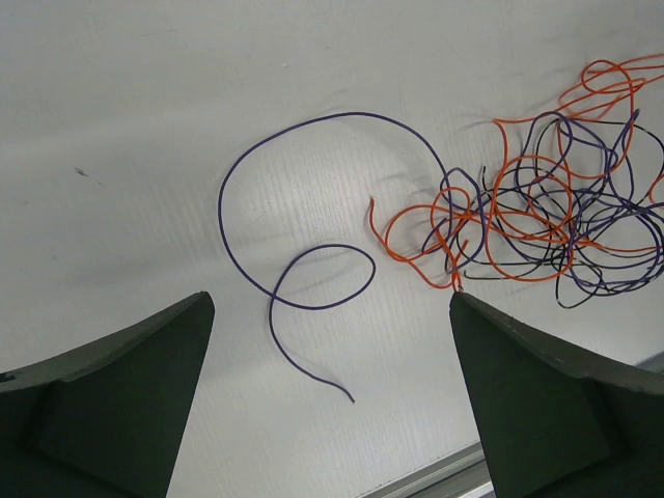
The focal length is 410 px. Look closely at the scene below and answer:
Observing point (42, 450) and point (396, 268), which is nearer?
point (42, 450)

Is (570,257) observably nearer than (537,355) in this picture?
No

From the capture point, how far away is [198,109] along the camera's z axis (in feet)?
0.80

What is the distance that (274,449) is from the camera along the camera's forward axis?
28.4 cm

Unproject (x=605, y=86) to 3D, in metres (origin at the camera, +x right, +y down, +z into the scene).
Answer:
(0.227, -0.136, 0.312)

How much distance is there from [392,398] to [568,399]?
0.24 meters

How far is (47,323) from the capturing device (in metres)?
0.24

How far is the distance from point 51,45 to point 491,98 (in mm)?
279

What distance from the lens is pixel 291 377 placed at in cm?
27.9

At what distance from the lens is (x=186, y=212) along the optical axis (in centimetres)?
25.0

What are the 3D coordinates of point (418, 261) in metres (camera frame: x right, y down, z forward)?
(0.070, 0.003, 0.291)

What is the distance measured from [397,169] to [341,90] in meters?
0.06

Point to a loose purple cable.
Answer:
(220,202)

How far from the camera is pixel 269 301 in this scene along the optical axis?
26.9 centimetres

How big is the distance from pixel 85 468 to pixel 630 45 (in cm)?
43.1

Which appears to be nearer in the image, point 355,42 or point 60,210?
point 60,210

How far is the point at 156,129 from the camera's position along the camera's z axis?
24.0 centimetres

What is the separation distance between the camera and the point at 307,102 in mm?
259
